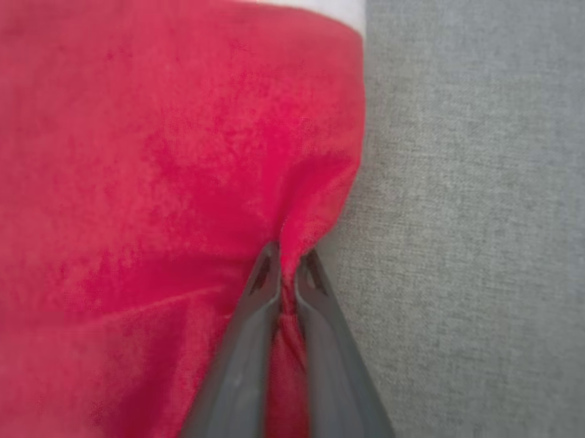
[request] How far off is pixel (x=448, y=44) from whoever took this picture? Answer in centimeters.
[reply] 9.4 cm from the camera.
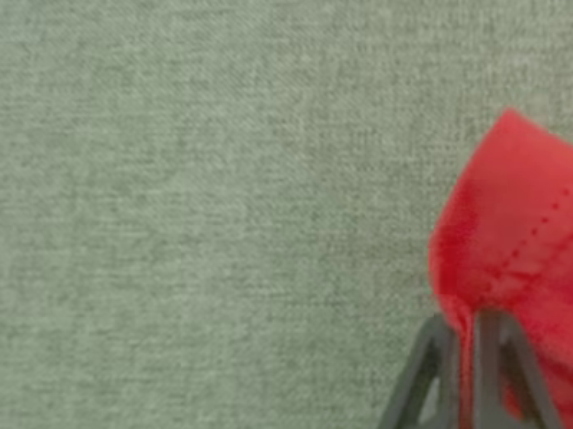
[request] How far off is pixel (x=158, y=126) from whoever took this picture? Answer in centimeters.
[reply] 13.6 cm from the camera.
